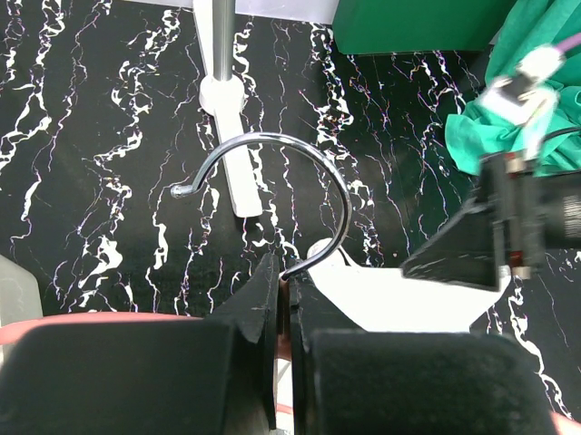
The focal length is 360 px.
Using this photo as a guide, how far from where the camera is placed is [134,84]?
18.47 inches

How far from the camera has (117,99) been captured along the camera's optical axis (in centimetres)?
45.4

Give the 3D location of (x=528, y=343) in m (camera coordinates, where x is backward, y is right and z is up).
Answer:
(-0.409, 0.277, -0.143)

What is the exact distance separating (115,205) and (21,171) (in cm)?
11.2

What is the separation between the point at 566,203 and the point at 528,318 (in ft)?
0.795

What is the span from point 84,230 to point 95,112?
16.2 cm

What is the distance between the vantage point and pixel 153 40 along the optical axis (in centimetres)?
50.9

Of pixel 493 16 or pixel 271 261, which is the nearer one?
pixel 271 261

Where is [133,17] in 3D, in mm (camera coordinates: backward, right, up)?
(-522, -235, 303)

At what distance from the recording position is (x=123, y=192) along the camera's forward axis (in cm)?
40.2

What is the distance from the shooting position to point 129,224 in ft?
1.270

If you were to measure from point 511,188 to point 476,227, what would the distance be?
0.036 meters

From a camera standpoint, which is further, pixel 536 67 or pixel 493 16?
pixel 493 16

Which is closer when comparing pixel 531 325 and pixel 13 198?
pixel 13 198

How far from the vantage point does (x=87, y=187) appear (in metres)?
0.397

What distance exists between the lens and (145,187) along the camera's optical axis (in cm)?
40.9

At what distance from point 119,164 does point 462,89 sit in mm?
536

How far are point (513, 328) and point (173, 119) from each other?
19.31 inches

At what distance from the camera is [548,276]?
0.453 metres

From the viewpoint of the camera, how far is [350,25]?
52.4 cm

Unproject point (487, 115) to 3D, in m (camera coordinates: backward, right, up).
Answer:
(-0.504, 0.282, 0.152)

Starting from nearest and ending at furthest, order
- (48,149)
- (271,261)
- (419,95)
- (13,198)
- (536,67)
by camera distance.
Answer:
1. (271,261)
2. (536,67)
3. (13,198)
4. (48,149)
5. (419,95)

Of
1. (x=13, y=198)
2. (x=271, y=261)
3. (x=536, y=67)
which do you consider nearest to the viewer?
(x=271, y=261)
